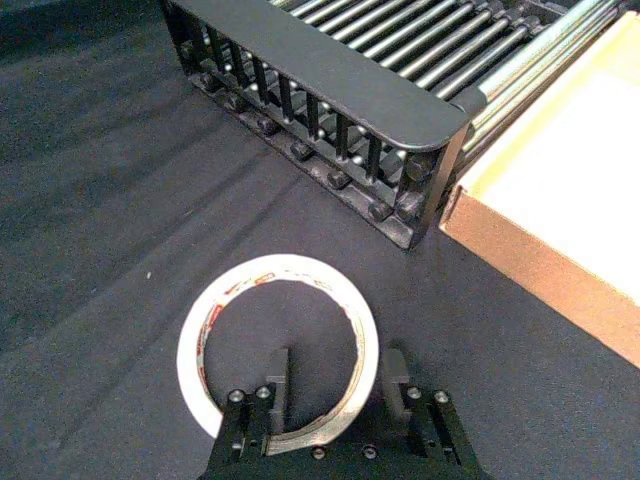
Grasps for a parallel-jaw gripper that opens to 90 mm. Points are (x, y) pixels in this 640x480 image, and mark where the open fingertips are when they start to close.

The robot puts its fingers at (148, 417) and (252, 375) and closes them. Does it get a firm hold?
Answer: Yes

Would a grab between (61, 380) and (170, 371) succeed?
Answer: No

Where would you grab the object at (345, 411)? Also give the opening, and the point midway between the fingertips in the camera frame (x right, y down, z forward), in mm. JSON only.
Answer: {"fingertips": [[328, 343], [401, 348]], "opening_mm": 35, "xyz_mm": [20, 47, 186]}

